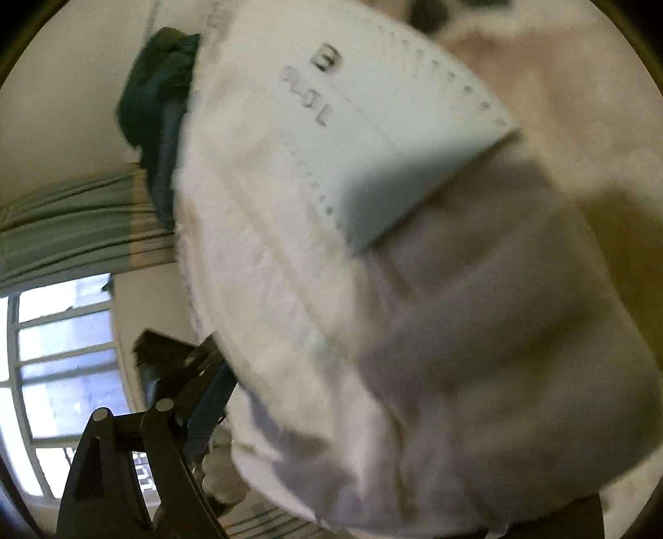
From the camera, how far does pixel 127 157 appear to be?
1164 millimetres

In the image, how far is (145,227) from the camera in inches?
55.06

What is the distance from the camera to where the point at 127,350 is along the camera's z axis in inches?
42.38

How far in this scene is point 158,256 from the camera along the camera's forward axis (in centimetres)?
132.7

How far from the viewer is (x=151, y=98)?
63.6 centimetres

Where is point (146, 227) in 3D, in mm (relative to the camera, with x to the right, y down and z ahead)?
(-1282, -380, 1404)

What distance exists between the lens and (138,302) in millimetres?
1236

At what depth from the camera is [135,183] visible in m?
1.40

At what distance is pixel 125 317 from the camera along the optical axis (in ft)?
3.79

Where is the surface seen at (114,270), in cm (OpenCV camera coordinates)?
(-131.3, -6.8, 113.6)

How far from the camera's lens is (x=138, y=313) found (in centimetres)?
120.9
